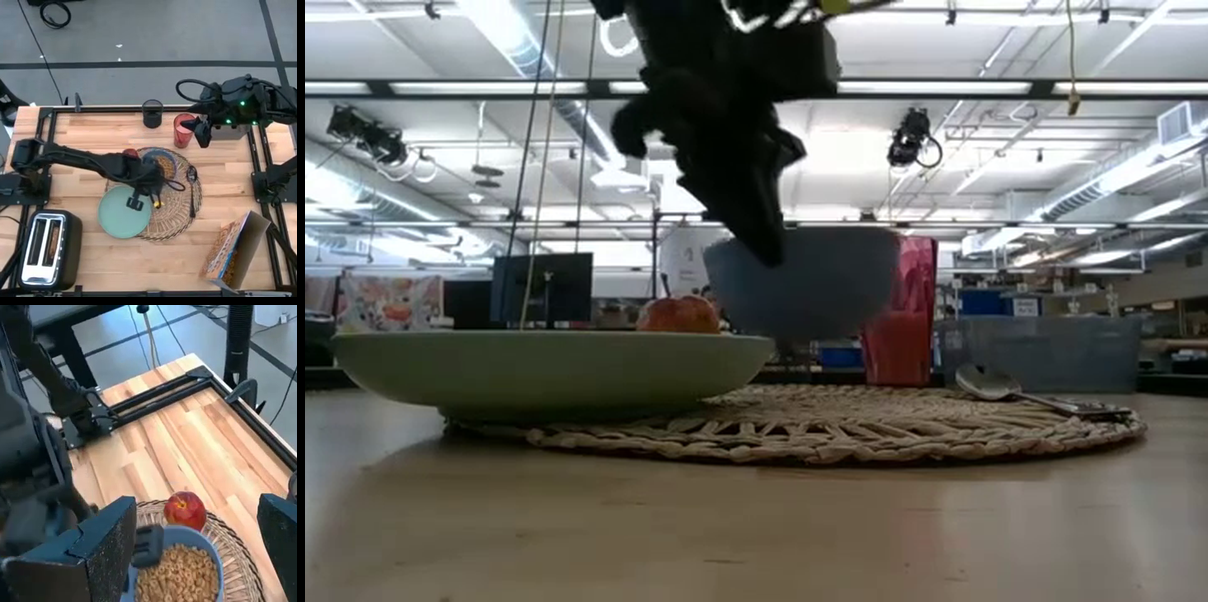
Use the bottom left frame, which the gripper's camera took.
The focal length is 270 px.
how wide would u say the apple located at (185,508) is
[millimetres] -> 76 millimeters, roughly.
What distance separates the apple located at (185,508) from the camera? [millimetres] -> Close to 461 millimeters.
